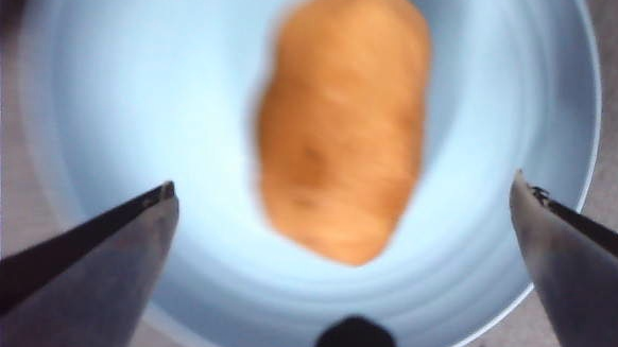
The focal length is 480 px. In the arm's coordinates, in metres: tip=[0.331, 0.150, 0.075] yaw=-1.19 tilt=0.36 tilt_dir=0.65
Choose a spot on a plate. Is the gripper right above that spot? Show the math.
Plate: at (106, 62)
Going straight down, the gripper lands at: (351, 186)
Gap right in the picture ≈ -0.099 m
Gap up in the picture ≈ 0.038 m
Picture right, in the arm's axes = (cos(yaw), sin(yaw)) = (cos(-1.19), sin(-1.19)) = (0.372, -0.928)
Picture up, in the arm's axes = (-sin(yaw), cos(yaw)) = (0.928, 0.372)
Move = gap right × picture right + gap up × picture up = -0.099 × (0.372, -0.928) + 0.038 × (0.928, 0.372) = (-0.002, 0.106) m
Goal = tip + move = (0.331, 0.150) + (-0.002, 0.106) = (0.329, 0.256) m
Length of the move = √((-0.002)² + 0.106²) = 0.106 m
Lined up (within 0.02 m)? 0.106 ≥ 0.02, so no
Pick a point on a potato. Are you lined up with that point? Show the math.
Potato: at (343, 119)
Going straight down, the gripper lands at: (351, 186)
Gap right in the picture ≈ -0.003 m
Gap up in the picture ≈ 0.020 m
Picture right, in the arm's axes = (cos(yaw), sin(yaw)) = (cos(-1.19), sin(-1.19)) = (0.372, -0.928)
Picture up, in the arm's axes = (-sin(yaw), cos(yaw)) = (0.928, 0.372)
Move = gap right × picture right + gap up × picture up = -0.003 × (0.372, -0.928) + 0.020 × (0.928, 0.372) = (0.017, 0.010) m
Goal = tip + move = (0.331, 0.150) + (0.017, 0.010) = (0.348, 0.160) m
Length of the move = √(0.017² + 0.010²) = 0.01972 m
Lined up (within 0.02 m)? 0.01972 < 0.02, so yes
